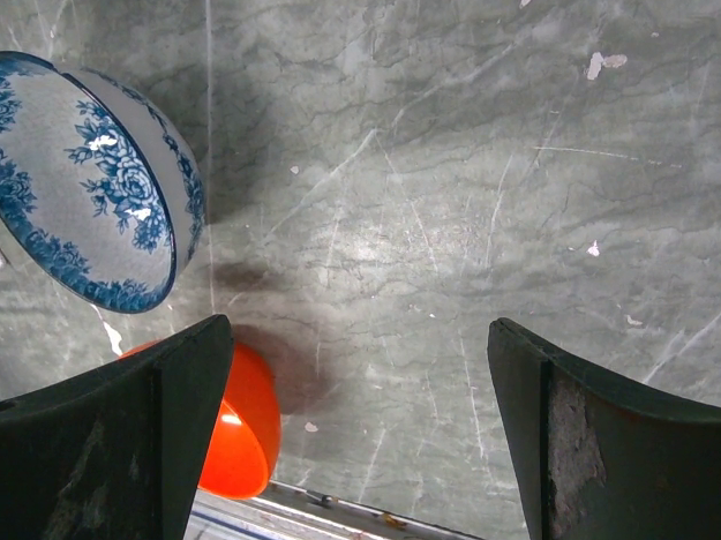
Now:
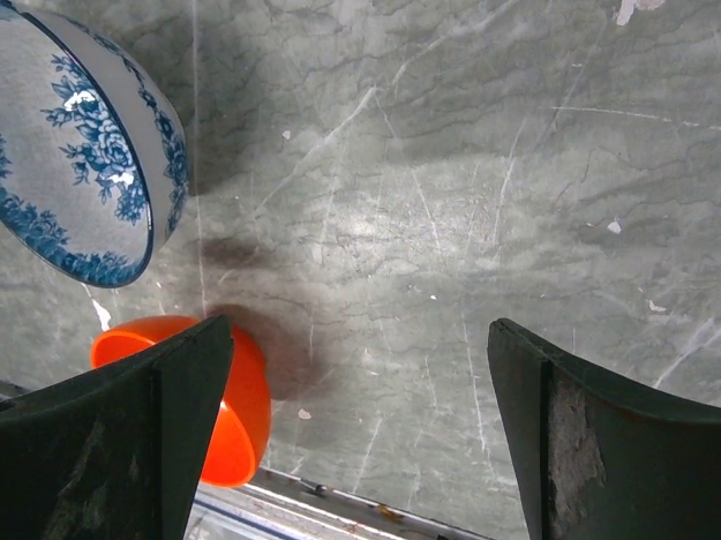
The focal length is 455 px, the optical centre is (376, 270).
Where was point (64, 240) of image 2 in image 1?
[85, 269]
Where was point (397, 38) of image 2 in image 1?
[395, 87]
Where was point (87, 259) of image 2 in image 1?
[108, 286]
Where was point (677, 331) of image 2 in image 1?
[653, 342]
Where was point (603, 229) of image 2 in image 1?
[584, 252]
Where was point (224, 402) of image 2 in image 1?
[238, 415]
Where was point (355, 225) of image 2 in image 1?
[359, 251]
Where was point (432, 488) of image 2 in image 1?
[434, 495]
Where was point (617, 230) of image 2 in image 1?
[596, 253]
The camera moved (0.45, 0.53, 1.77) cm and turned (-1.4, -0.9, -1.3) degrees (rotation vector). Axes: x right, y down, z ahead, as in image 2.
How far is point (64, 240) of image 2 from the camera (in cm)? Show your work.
Match in image 1: (85, 269)
Lens distortion: small
With the camera's turn undone = (85, 269) rotated by (1.4, 0.9, 1.3) degrees = (95, 251)
Parallax in x = 95 - 64 = 31 px
Pixels from centre = 95 - 376 = -281 px
Depth = (focal length * move right - pixels from centre * move ahead) / parallax = (455 * 0.45 - (-281) * 1.77) / 31 = (204.75 - (-497.37)) / 31 = 702.12 / 31 = 22.6 cm
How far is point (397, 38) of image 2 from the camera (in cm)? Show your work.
Match in image 1: (395, 87)
Lens distortion: small
With the camera's turn undone = (395, 87) rotated by (1.4, 0.9, 1.3) degrees = (407, 74)
Parallax in y = 74 - 38 = 36 px
Pixels from centre = 74 - 270 = -196 px
Depth = (focal length * move down - pixels from centre * move ahead) / parallax = (455 * 0.53 - (-196) * 1.77) / 36 = (241.15 - (-346.92)) / 36 = 588.07 / 36 = 16.3 cm
